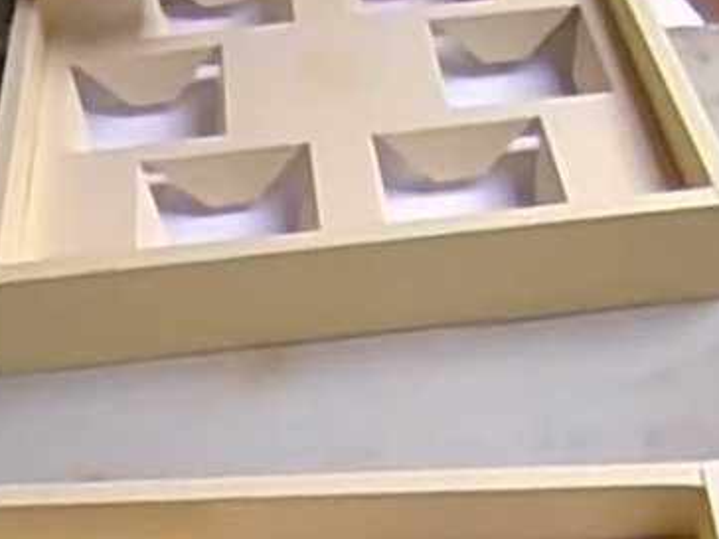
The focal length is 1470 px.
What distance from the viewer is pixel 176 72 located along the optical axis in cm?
85.7

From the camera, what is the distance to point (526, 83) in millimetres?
853

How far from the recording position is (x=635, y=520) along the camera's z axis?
53.7cm

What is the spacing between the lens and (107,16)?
0.89m

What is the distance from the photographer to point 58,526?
0.56 meters

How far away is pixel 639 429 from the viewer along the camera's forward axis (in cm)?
62.7

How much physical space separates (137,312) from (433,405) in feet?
0.48

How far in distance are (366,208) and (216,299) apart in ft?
0.29

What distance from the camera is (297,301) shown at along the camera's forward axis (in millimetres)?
703

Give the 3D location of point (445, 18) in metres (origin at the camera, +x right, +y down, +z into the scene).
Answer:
(0.051, -0.148, 0.871)

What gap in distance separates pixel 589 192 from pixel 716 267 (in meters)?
0.07

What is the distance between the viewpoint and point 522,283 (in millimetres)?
708

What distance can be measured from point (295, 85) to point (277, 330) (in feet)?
0.52

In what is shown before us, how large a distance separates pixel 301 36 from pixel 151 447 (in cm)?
28.6

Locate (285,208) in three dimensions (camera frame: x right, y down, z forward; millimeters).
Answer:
(-39, -32, 767)

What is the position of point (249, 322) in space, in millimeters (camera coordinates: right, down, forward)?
(-52, 25, 700)

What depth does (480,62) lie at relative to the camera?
0.86 m
